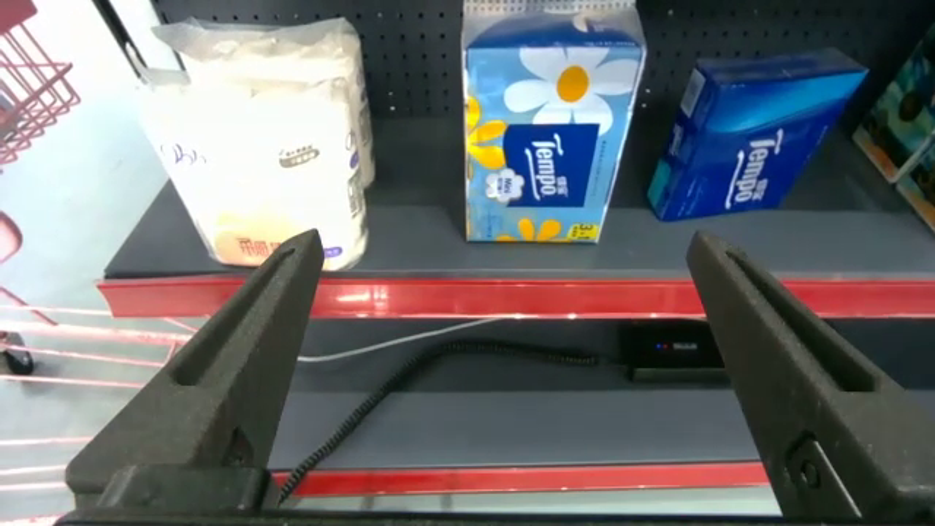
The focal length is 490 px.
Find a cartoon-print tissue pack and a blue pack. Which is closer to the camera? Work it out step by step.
Cartoon-print tissue pack: pixel (552, 51), depth: about 35.1 cm
Blue pack: pixel (761, 108), depth: about 42.6 cm
Depths: 35.1 < 42.6
Closer to the camera: cartoon-print tissue pack
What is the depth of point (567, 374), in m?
0.824
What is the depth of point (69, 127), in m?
0.501
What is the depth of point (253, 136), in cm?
37.0
